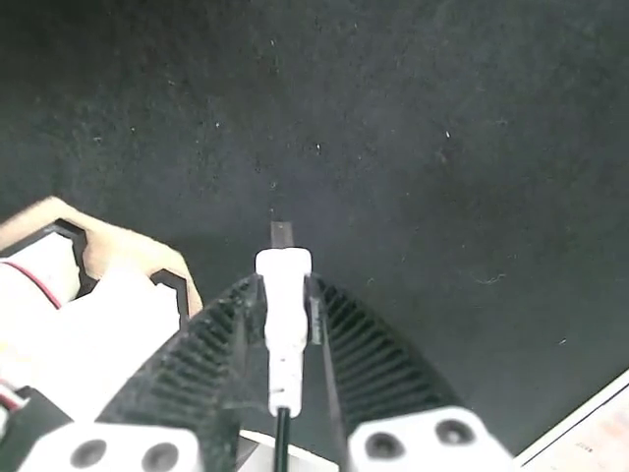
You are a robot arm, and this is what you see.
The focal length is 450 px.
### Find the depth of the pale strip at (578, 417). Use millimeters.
278 mm

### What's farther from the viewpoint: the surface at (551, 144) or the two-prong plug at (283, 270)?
the surface at (551, 144)

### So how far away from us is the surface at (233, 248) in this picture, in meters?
0.220 m

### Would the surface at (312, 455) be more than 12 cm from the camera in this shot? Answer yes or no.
yes

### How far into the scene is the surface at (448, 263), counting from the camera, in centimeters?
22.9 cm

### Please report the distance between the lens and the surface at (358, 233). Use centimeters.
22.0 cm

